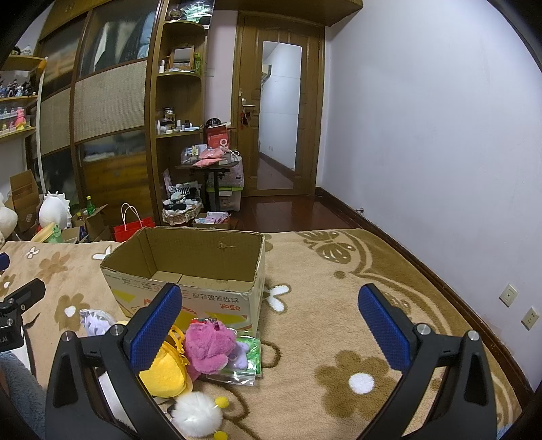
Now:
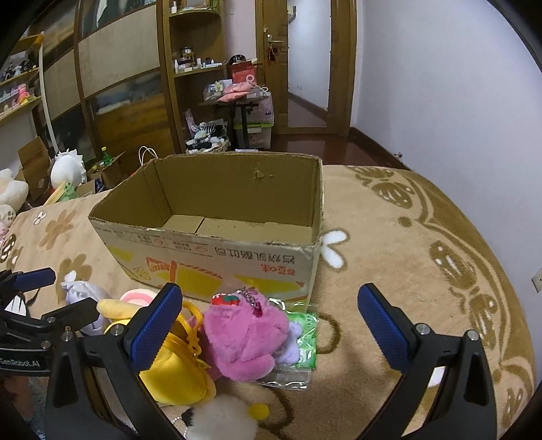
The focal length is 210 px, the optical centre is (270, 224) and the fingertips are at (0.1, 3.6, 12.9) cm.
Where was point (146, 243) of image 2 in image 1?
[147, 289]
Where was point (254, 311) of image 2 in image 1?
[214, 327]
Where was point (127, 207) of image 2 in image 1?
[126, 262]
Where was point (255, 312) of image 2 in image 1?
[215, 328]
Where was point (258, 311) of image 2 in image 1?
[217, 327]
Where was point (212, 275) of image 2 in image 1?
[190, 311]
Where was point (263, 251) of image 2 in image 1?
[220, 295]
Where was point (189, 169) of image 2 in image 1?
[172, 238]
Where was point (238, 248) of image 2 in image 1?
[206, 293]
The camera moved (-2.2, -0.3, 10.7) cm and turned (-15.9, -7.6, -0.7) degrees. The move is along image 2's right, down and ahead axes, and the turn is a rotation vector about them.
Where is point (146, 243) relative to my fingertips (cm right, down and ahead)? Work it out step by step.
Match in image 1: (147, 289)
Lens distortion: too large to triangulate
Depth ≈ 15.8 cm
Right of the camera ≈ -10.8 cm
Down from the camera ≈ 1.6 cm
From the fingertips = (right, down, depth) - fingertips = (-10.8, 1.6, 15.8) - (0.1, 3.6, 12.9) = (-10.9, -2.0, 2.9) cm
Between the fingers? no
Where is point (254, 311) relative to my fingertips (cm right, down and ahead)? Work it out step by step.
Match in image 1: (214, 327)
Lens distortion: too large to triangulate
Depth ≈ 11.7 cm
Right of the camera ≈ -1.0 cm
Down from the camera ≈ 5.2 cm
From the fingertips = (right, down, depth) - fingertips = (-1.0, 5.2, 11.7) - (0.1, 3.6, 12.9) = (-1.1, 1.6, -1.2) cm
Between the fingers? maybe
